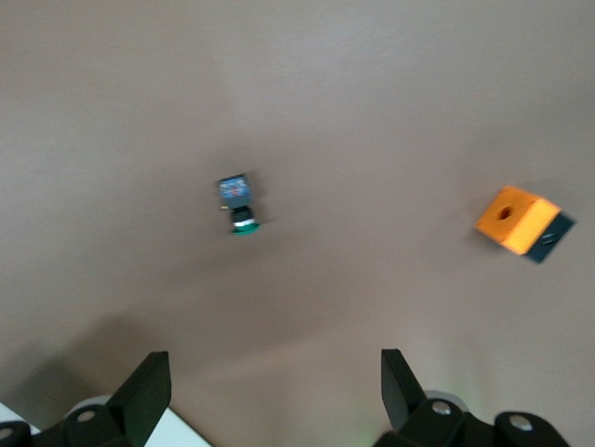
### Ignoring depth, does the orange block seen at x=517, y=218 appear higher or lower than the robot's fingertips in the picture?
higher

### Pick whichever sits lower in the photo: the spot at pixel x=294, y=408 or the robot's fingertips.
the spot at pixel x=294, y=408

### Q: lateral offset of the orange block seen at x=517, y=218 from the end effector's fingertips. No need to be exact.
0.30m right

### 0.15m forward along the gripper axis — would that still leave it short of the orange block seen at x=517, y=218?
yes

